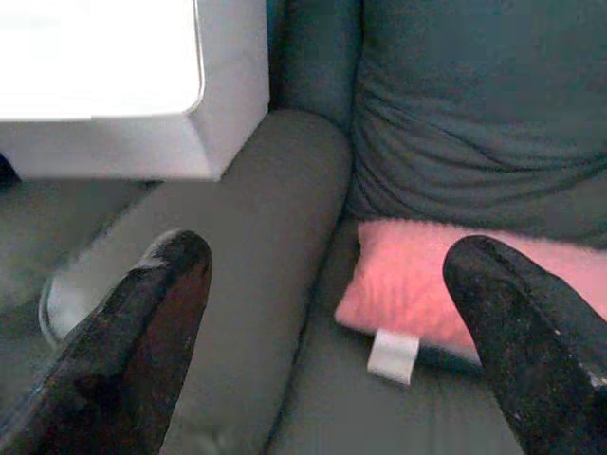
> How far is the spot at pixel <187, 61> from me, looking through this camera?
32.9cm.
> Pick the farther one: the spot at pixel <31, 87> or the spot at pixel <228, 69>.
The spot at pixel <228, 69>.
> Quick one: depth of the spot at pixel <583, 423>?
5.8cm.
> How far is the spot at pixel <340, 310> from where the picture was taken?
41.8cm.
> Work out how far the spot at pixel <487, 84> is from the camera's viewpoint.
57.7cm.
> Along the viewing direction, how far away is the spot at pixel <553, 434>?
6.4cm.
